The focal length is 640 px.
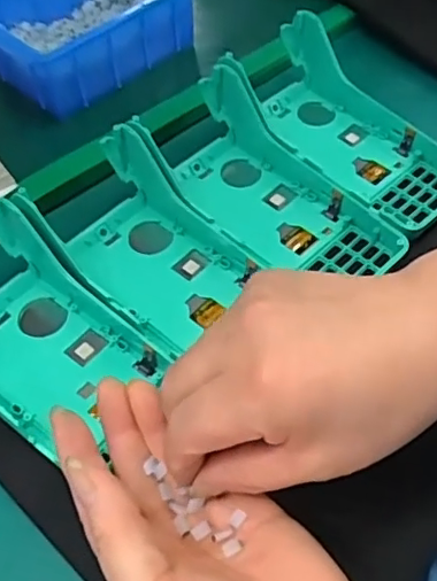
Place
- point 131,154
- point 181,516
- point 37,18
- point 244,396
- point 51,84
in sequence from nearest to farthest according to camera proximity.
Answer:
point 244,396 → point 181,516 → point 131,154 → point 51,84 → point 37,18

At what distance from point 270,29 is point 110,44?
19.1 centimetres

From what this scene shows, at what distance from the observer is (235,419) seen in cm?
21.4

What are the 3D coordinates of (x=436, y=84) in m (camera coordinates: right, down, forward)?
(0.171, -0.161, 0.504)

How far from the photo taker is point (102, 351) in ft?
1.151

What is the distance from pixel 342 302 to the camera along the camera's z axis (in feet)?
0.735

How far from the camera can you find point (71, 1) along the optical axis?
513 millimetres

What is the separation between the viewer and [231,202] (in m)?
0.407

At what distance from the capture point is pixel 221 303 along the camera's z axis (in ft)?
1.206

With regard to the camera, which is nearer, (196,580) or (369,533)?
(196,580)

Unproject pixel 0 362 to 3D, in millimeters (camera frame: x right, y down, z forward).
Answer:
(-116, 39, 347)

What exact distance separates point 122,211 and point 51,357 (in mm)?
108

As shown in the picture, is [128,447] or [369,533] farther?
[369,533]

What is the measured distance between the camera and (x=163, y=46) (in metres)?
0.491

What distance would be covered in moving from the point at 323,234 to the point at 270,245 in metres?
0.034

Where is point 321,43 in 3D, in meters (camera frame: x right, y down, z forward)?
(0.071, -0.171, 0.448)

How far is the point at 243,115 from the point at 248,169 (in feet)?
0.113

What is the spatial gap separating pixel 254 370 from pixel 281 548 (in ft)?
0.255

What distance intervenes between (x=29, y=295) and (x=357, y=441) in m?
0.225

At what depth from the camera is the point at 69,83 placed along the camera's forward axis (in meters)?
0.450

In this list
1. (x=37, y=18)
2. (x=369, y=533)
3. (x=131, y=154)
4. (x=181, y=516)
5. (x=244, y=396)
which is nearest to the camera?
(x=244, y=396)

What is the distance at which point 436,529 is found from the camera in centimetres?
32.6

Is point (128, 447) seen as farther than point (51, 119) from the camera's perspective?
No
